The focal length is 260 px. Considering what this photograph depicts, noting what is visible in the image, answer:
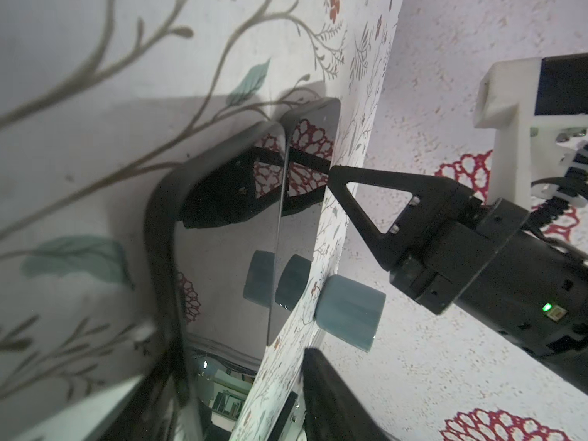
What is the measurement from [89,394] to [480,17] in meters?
0.475

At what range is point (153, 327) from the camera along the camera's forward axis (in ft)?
0.251

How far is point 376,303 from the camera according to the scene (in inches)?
13.80

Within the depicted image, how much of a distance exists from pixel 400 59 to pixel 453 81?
7.1cm

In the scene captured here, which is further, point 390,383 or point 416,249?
point 390,383

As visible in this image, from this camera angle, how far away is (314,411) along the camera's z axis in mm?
87

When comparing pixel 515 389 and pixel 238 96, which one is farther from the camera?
pixel 515 389

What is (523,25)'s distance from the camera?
1.117ft

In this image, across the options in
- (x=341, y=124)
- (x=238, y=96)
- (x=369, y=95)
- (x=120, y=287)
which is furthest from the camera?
(x=369, y=95)

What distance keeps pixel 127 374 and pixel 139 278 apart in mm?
31

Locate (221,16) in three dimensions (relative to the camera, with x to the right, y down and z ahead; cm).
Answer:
(-2.0, -5.4, 6.9)

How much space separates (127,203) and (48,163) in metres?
0.019

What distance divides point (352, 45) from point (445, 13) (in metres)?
0.253

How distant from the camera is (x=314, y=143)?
0.139 metres

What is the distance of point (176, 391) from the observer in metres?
0.084

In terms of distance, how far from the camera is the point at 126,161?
53 mm

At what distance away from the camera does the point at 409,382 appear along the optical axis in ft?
1.830

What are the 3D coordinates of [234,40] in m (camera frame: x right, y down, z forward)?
(-0.019, -0.052, 0.077)

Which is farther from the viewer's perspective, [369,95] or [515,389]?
[515,389]

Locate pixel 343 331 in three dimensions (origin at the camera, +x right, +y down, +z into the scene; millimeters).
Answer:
(60, 135, 358)

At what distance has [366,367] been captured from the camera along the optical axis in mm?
589

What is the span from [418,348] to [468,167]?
31.1 centimetres

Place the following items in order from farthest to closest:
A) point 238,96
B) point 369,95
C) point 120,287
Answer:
point 369,95, point 238,96, point 120,287
